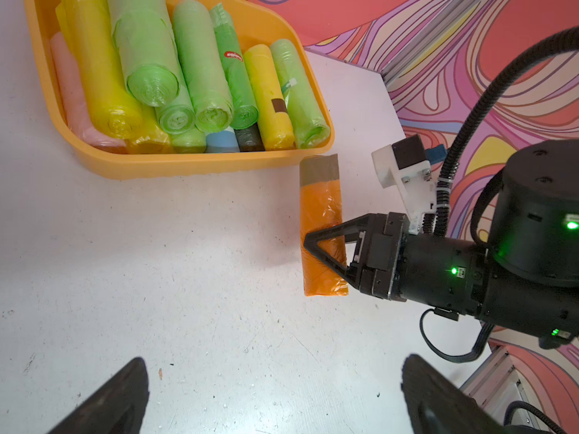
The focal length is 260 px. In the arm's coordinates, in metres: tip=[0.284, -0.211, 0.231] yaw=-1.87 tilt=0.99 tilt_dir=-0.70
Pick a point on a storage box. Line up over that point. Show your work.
Storage box: pixel (182, 166)
Where the gripper would land: (165, 356)
Error right in the picture ≈ -0.020 m (measured parallel to the ground, though from here the point appears right of the landing spot)
Error up in the picture ≈ 0.174 m
Picture right, in the arm's axes = (cos(yaw), sin(yaw)) = (cos(-1.87), sin(-1.87)) = (-0.295, -0.956)
Picture up, in the arm's axes = (-sin(yaw), cos(yaw)) = (0.956, -0.295)
Move = error right × picture right + error up × picture up = -0.020 × (-0.295, -0.956) + 0.174 × (0.956, -0.295) = (0.172, -0.032) m
Target = tip + move = (0.284, -0.211) + (0.172, -0.032) = (0.456, -0.243) m
Distance to move = √(0.172² + (-0.032)²) = 0.175 m
Lined up before moving (within 0.02 m)? 0.175 ≥ 0.02, so no
